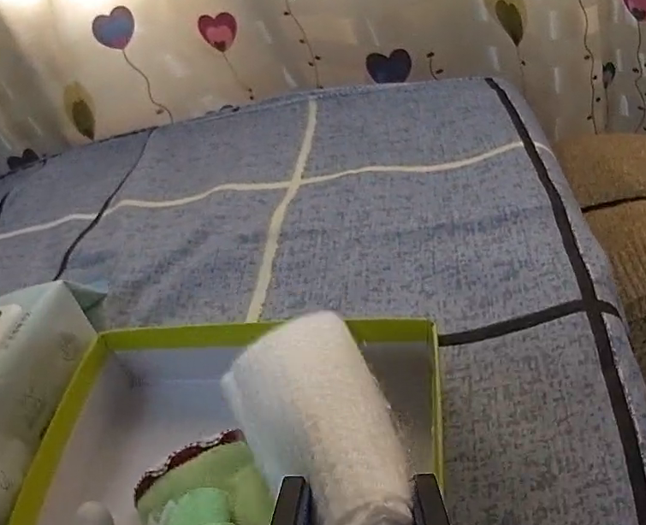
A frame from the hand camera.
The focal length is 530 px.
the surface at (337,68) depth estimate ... 562 millimeters
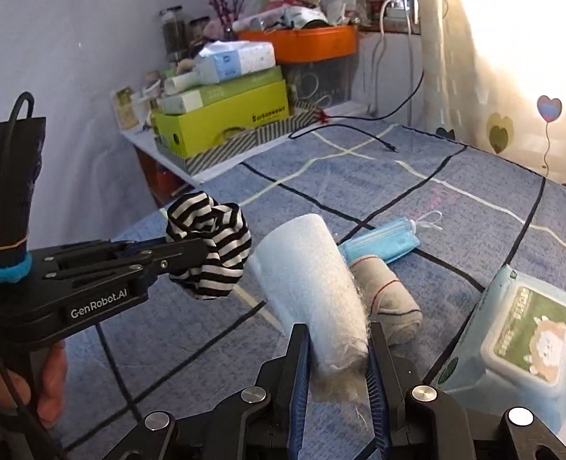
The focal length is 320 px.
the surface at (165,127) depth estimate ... 625 millimeters
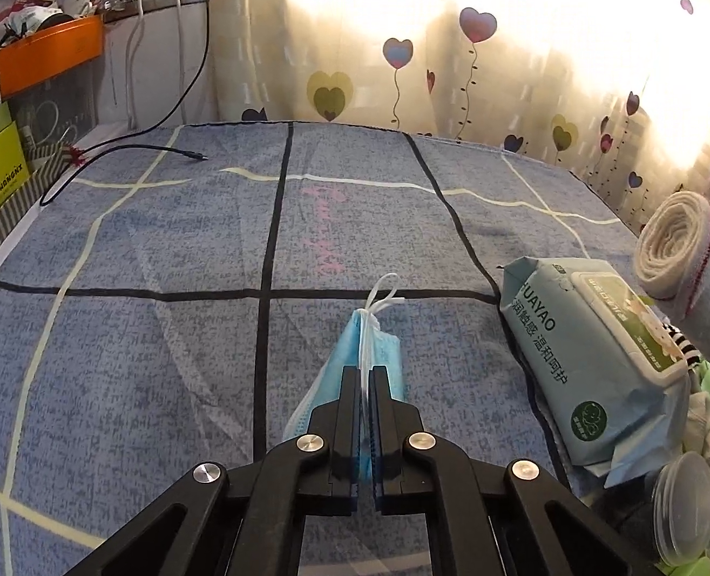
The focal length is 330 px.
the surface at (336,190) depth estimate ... 306 millimeters
